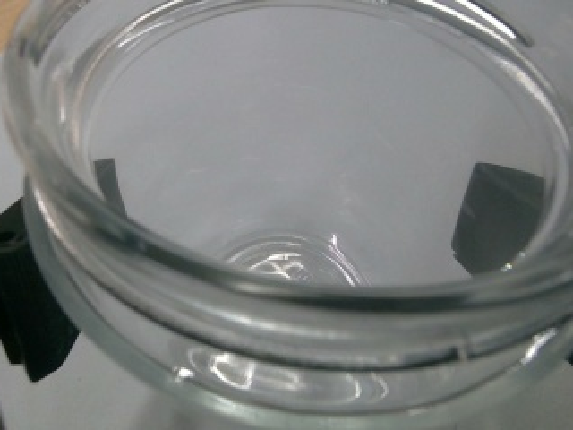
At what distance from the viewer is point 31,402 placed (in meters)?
0.13

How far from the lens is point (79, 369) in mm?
135

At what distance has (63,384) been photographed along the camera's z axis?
0.13 m

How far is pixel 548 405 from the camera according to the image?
0.14 metres
